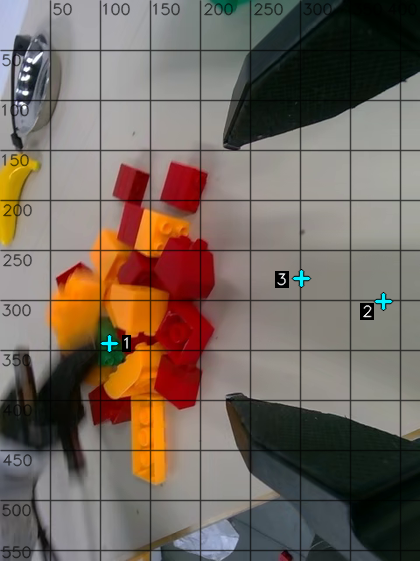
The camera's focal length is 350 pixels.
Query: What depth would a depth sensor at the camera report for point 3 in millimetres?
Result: It's roughly 197 mm from the lens.
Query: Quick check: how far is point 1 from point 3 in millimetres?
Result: They're about 168 mm apart.
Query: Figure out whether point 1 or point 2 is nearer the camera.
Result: It looks like point 2 is nearer.
